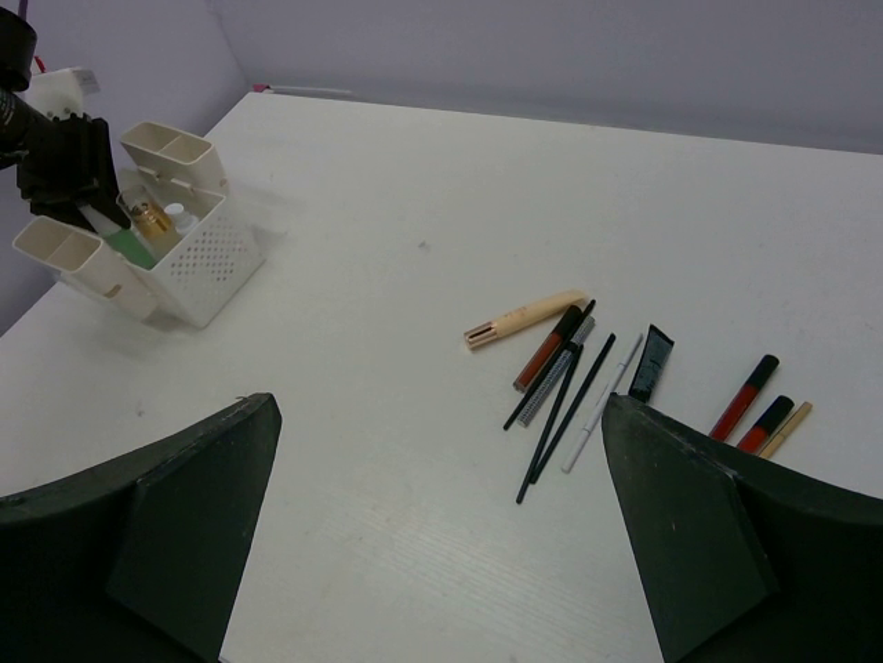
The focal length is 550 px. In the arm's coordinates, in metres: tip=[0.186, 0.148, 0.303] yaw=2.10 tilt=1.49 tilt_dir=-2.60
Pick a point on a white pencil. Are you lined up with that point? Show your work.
White pencil: at (627, 359)
Going straight down, the gripper lands at: (522, 603)
Offset right in the picture ≈ 0.112 m
Offset up in the picture ≈ 0.195 m
Picture right, in the arm's axes = (cos(yaw), sin(yaw)) = (cos(2.10), sin(2.10)) = (-0.505, 0.863)
Picture up, in the arm's axes = (-sin(yaw), cos(yaw)) = (-0.863, -0.505)
Move = offset right × picture right + offset up × picture up = 0.112 × (-0.505, 0.863) + 0.195 × (-0.863, -0.505) = (-0.225, -0.002) m
Target = tip + move = (0.186, 0.148) + (-0.225, -0.002) = (-0.039, 0.146) m
Length of the move = √((-0.225)² + (-0.002)²) = 0.225 m
Lined up (within 0.02 m)? 0.225 ≥ 0.02, so no
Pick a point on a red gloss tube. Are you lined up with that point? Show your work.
Red gloss tube: at (759, 379)
Going straight down, the gripper lands at: (522, 603)
Offset right in the picture ≈ 0.210 m
Offset up in the picture ≈ 0.159 m
Picture right, in the arm's axes = (cos(yaw), sin(yaw)) = (cos(2.10), sin(2.10)) = (-0.505, 0.863)
Picture up, in the arm's axes = (-sin(yaw), cos(yaw)) = (-0.863, -0.505)
Move = offset right × picture right + offset up × picture up = 0.210 × (-0.505, 0.863) + 0.159 × (-0.863, -0.505) = (-0.243, 0.101) m
Target = tip + move = (0.186, 0.148) + (-0.243, 0.101) = (-0.057, 0.249) m
Length of the move = √((-0.243)² + 0.101²) = 0.263 m
Lined up (within 0.02 m)? 0.263 ≥ 0.02, so no
